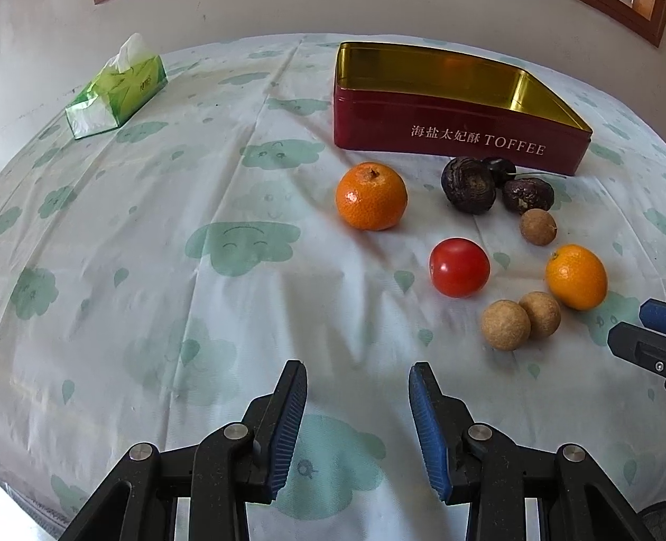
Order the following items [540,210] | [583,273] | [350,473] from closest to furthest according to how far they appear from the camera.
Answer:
[350,473] < [583,273] < [540,210]

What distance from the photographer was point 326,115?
28.2 centimetres

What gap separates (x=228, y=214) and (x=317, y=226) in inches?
2.36

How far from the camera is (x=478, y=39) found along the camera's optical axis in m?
0.57

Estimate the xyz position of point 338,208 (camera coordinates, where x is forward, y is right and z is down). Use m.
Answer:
(0.201, 0.003, -0.038)

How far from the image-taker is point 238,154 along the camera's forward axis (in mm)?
245

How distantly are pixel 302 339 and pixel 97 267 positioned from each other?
0.504ft

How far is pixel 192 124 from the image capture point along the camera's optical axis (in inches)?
11.31

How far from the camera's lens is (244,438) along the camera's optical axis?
72 millimetres

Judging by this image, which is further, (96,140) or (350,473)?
(96,140)

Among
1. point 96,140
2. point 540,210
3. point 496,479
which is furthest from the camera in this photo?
point 96,140

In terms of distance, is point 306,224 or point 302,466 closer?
point 302,466

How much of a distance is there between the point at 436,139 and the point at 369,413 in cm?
20.3

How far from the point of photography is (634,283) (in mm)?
163

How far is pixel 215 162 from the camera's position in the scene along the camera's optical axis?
0.24m

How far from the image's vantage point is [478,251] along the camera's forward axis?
0.15 m

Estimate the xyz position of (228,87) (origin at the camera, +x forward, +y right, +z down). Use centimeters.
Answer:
(34.7, -13.5, -22.9)

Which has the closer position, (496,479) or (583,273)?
(496,479)

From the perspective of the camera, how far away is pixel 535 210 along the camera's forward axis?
0.18 metres

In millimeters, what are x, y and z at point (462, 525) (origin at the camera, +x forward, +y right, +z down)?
(93, 50, 103)

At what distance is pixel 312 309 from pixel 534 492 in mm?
125

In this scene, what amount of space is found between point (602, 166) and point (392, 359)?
13.42 inches

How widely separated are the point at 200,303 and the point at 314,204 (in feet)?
0.31
